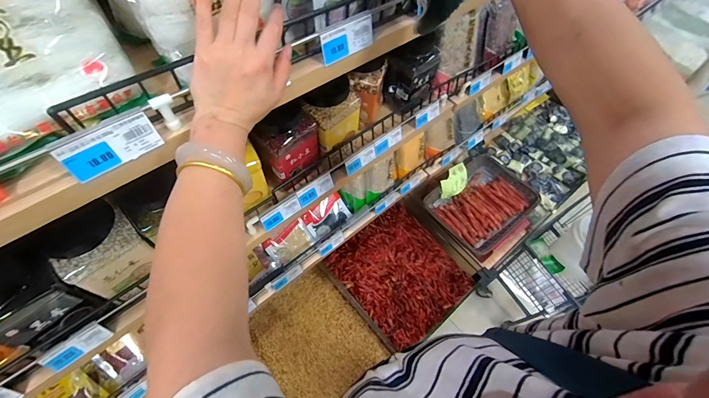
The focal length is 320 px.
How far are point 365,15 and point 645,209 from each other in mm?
354

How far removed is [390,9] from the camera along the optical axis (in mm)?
460

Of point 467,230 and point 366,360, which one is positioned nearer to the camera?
point 366,360

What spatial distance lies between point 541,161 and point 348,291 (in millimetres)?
1144

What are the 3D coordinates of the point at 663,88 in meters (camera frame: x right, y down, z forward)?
(0.240, -0.086, 0.251)

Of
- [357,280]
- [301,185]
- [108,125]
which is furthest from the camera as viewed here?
[357,280]

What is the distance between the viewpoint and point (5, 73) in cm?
27.7

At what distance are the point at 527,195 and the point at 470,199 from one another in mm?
245

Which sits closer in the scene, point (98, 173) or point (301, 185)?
point (98, 173)

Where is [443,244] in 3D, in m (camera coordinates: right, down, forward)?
(0.334, 0.172, 1.217)

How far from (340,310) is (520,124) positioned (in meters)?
1.320

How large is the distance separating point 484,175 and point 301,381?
1.035m

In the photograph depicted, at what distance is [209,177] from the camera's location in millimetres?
283

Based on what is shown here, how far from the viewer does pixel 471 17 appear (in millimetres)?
720

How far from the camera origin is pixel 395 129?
72.2cm

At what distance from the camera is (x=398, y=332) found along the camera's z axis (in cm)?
108.0

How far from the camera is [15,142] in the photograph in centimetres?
29.0

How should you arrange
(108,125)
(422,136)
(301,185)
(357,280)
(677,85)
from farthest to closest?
1. (357,280)
2. (422,136)
3. (301,185)
4. (108,125)
5. (677,85)

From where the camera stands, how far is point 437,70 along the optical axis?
0.771 metres

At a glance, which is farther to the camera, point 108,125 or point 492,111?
point 492,111

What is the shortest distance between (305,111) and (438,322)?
0.847 metres

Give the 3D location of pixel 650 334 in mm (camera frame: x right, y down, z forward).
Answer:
(189, 86, 206)

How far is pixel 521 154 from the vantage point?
160.3 centimetres
